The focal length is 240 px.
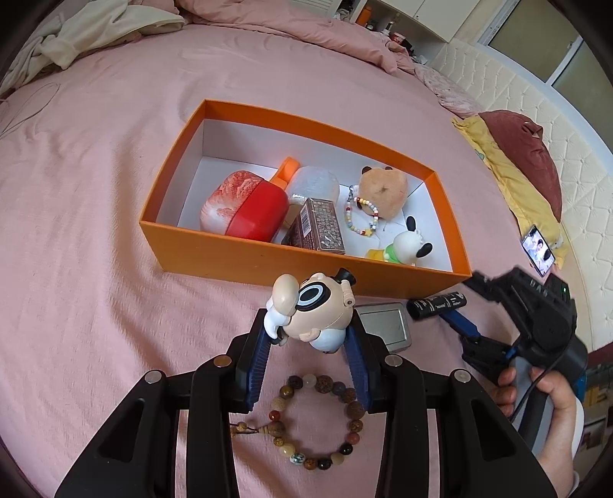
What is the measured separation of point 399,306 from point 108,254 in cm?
23.1

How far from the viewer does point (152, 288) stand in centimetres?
13.6

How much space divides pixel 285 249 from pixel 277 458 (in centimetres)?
13.6

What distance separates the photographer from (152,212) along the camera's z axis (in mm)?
106

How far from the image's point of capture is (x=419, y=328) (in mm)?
195

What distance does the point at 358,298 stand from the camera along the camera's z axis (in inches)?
7.39

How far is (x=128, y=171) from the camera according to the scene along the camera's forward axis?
6.44 inches

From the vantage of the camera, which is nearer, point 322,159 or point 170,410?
point 170,410

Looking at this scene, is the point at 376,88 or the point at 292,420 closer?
the point at 292,420

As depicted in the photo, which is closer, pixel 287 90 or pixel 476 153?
pixel 287 90

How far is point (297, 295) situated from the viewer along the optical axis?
9.2 cm

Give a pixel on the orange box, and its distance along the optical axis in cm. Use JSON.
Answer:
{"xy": [268, 264], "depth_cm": 13.3}

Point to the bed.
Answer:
(95, 230)

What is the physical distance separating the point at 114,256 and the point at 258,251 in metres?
0.117

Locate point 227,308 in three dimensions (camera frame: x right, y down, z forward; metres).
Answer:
(-0.052, 0.035, 0.151)

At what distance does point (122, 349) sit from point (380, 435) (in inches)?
7.67

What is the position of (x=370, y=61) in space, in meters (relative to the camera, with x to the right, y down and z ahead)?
(0.261, -0.776, 0.665)

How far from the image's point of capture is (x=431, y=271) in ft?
0.482

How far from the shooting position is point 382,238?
0.747 feet
